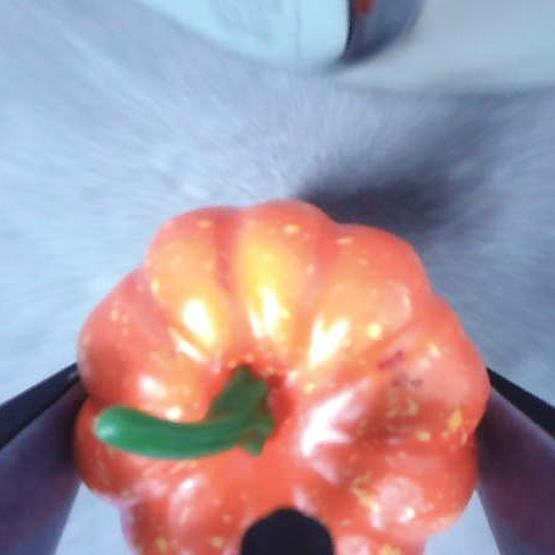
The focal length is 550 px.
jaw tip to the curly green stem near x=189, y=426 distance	2 inches.
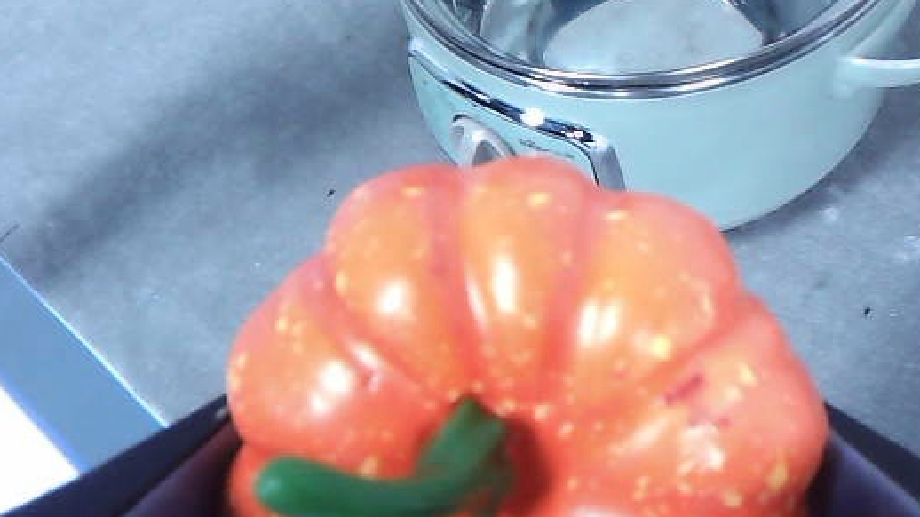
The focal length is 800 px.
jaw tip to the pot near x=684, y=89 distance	8 inches.
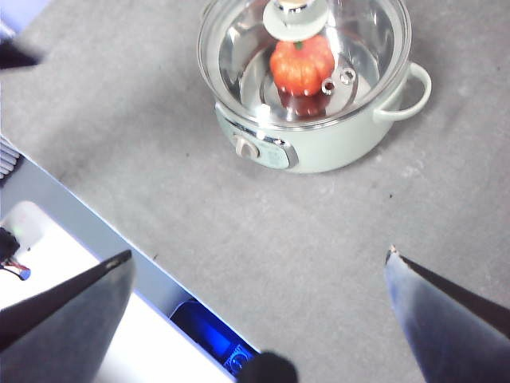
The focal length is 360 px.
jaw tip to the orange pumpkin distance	14 inches.
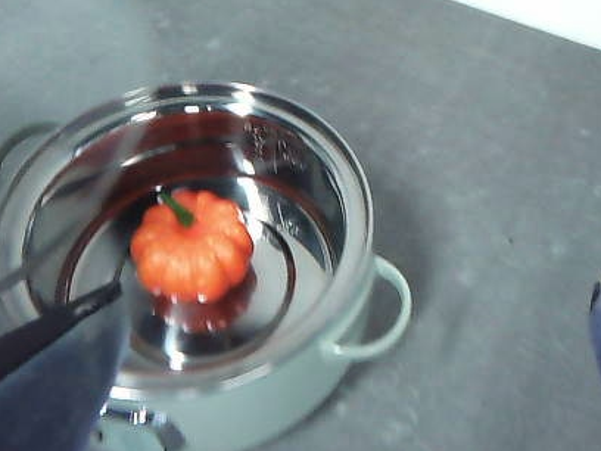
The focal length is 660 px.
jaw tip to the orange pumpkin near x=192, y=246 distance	13 inches.
